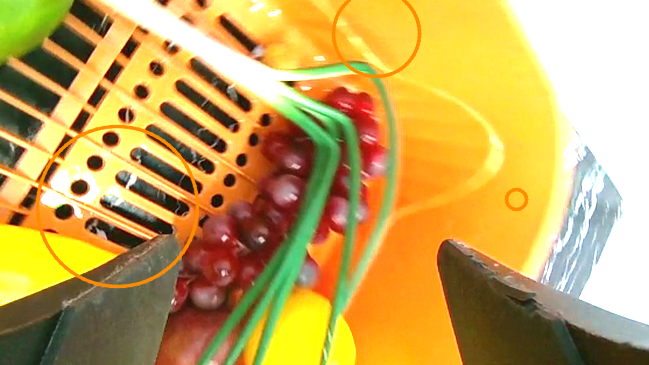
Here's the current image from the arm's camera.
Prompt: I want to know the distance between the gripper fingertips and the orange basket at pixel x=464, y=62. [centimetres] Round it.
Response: 16

